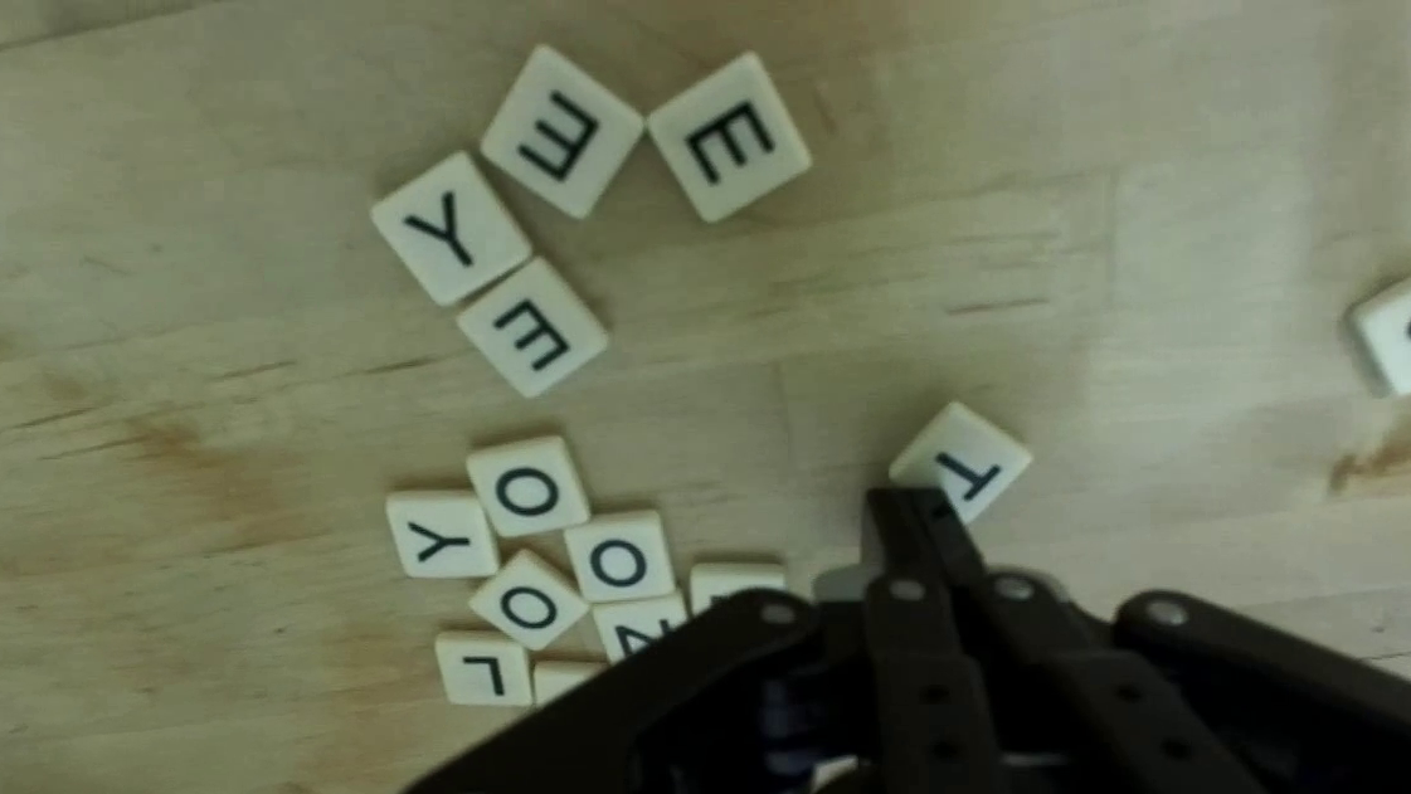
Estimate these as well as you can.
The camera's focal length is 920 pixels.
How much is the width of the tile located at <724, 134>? approx. 1.9 cm
